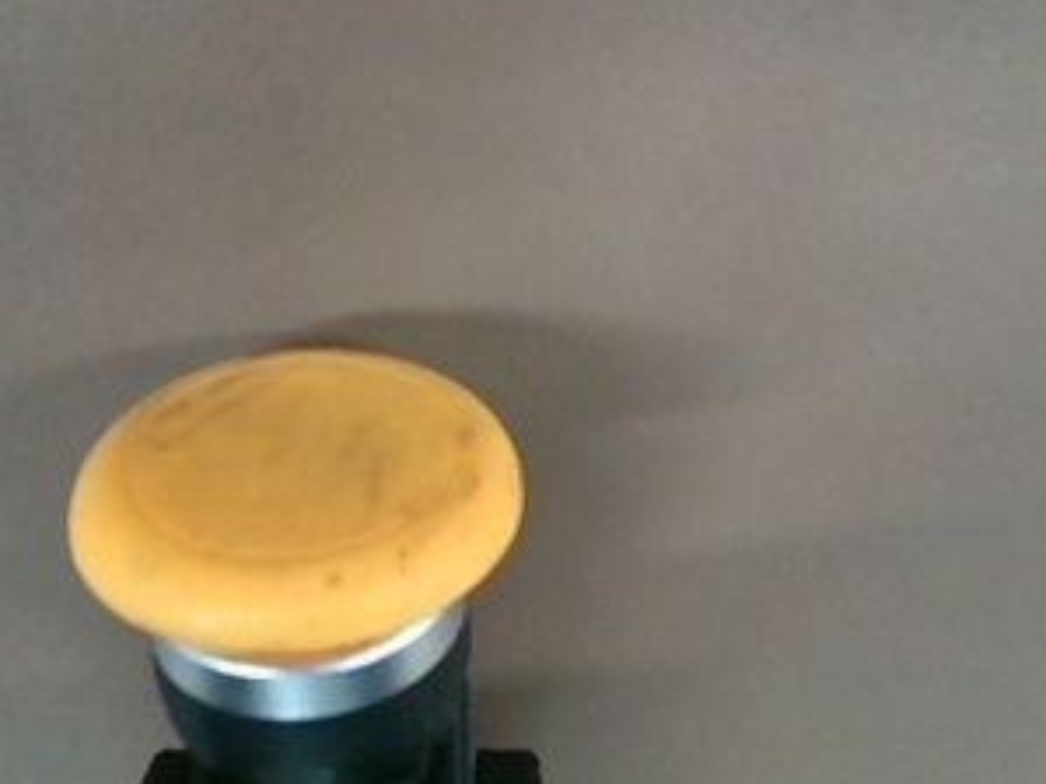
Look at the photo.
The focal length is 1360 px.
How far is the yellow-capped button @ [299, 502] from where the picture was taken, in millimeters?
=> 116 mm
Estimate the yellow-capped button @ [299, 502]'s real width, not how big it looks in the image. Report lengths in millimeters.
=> 39 mm
